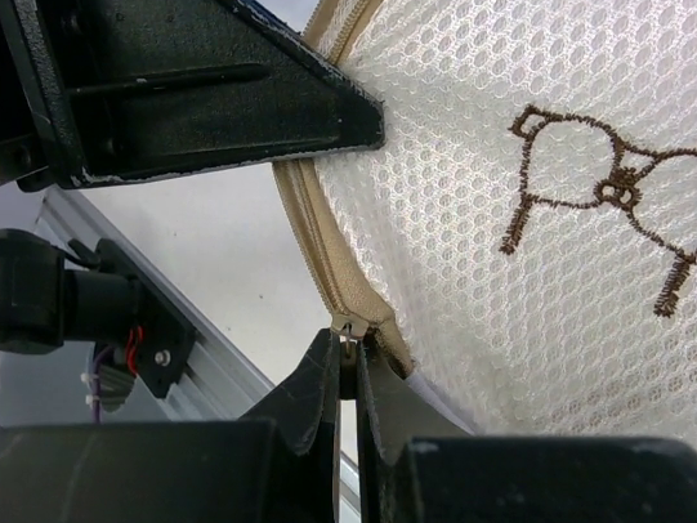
<question>is the spot at pixel (153,57) more distant from the lens than the spot at pixel (610,213)
Reply YES or NO.</question>
<answer>YES</answer>
<question>Which is further into the scene, the spot at pixel (97,378) or the spot at pixel (300,121)?</question>
<answer>the spot at pixel (97,378)</answer>
<question>The spot at pixel (25,88) and the spot at pixel (257,197): how much farther off is the second one? Round it.</question>
<answer>11 inches</answer>
<question>How far are the spot at pixel (25,88) and the spot at pixel (610,213) from each other? Round it.</question>
<answer>6 inches</answer>
